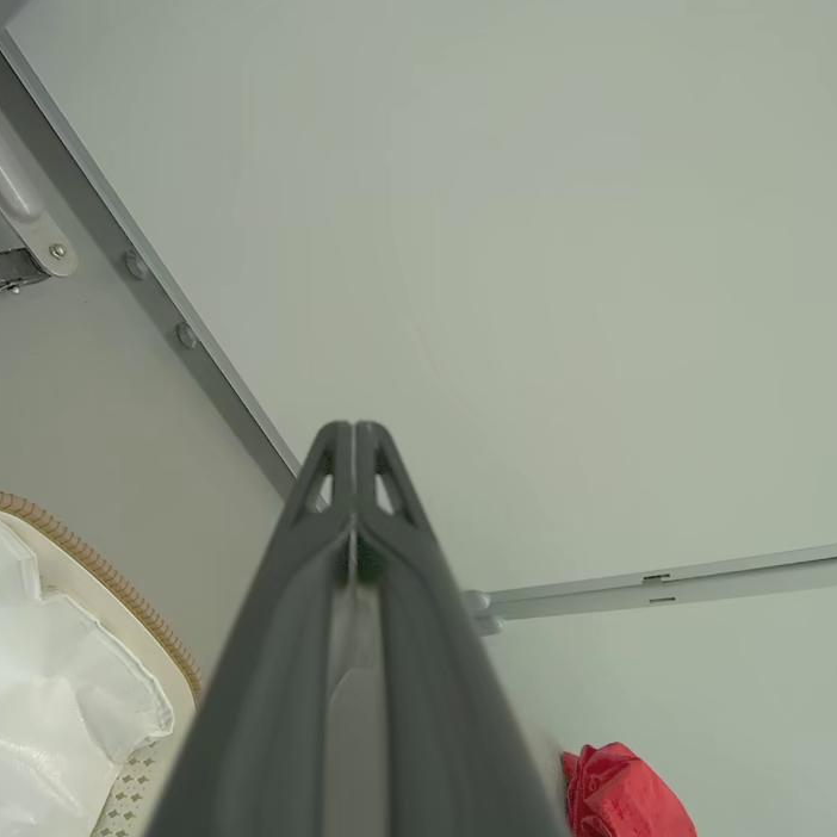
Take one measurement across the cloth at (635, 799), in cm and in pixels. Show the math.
Real size ≈ 11.5 cm
Endpoints: (566, 799), (677, 799)
Apparent size = 677 - 566 = 111 px
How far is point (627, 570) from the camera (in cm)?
81.9
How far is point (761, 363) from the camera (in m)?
0.592
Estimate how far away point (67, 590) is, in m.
0.421
